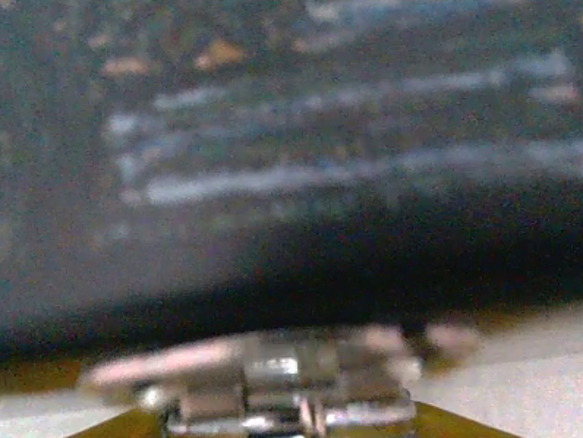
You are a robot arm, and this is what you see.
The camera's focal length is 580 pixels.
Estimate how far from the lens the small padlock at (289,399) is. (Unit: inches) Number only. 2.7
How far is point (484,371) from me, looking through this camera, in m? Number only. 0.104
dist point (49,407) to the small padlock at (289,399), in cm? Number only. 6.3
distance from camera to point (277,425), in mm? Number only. 68
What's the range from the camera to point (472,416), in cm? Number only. 10.2
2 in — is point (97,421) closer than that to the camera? No.
